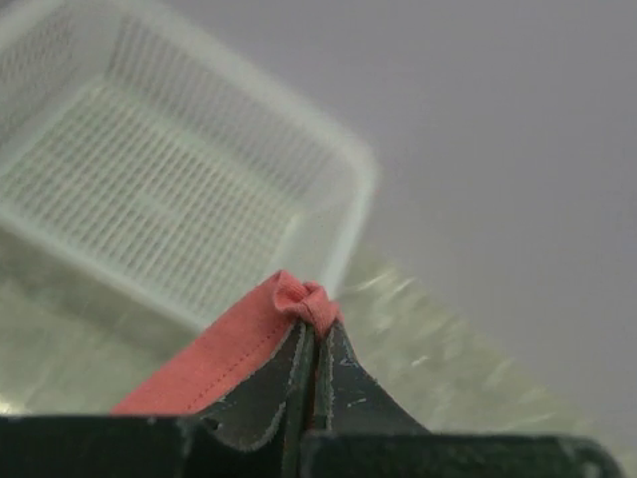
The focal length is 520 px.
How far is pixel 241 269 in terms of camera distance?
0.575 meters

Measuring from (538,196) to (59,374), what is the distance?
1.538ft

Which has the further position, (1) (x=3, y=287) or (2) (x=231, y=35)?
(2) (x=231, y=35)

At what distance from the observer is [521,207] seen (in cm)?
52.0

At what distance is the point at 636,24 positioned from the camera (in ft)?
1.227

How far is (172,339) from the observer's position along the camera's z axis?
511mm

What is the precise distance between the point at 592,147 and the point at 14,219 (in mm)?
474

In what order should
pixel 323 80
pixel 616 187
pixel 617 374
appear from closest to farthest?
pixel 616 187 < pixel 323 80 < pixel 617 374

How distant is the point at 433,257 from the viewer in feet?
2.029

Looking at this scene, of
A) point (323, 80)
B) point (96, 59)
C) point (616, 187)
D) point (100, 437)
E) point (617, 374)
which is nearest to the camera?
point (100, 437)

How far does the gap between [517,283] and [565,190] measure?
5.60 inches

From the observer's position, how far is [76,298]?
0.489 m

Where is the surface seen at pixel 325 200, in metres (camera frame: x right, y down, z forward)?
(0.008, -0.042, 0.587)

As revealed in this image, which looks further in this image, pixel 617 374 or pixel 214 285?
pixel 617 374

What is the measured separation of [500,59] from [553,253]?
21.7 cm

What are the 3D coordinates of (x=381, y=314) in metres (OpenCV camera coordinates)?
(0.078, 0.094, 0.640)

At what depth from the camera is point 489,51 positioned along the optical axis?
43.3 cm

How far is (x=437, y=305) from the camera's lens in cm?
67.1

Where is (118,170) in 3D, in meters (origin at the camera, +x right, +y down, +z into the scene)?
(-0.209, -0.071, 0.561)

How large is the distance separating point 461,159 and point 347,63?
14.3 cm

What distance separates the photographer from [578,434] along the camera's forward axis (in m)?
0.704

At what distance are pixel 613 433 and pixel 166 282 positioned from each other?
630 mm

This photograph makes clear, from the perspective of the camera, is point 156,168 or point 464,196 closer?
point 464,196
